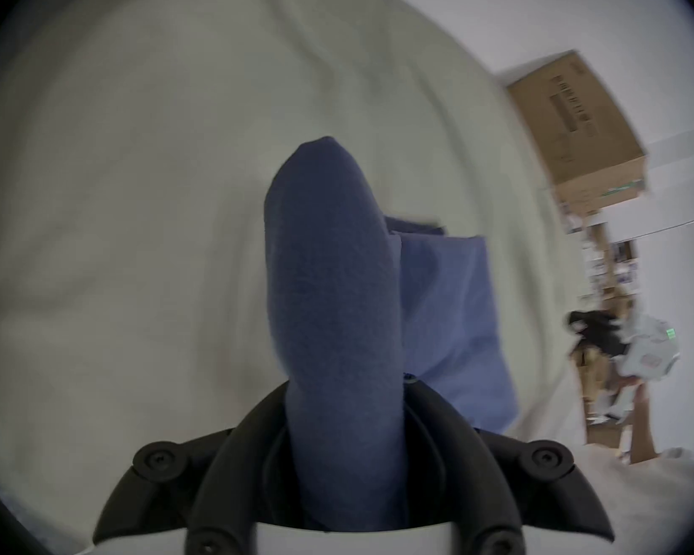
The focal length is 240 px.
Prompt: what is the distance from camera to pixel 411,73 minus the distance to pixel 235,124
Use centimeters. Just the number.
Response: 11.8

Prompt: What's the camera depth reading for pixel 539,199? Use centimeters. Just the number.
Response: 44.1

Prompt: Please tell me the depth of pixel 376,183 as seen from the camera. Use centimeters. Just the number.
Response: 16.6

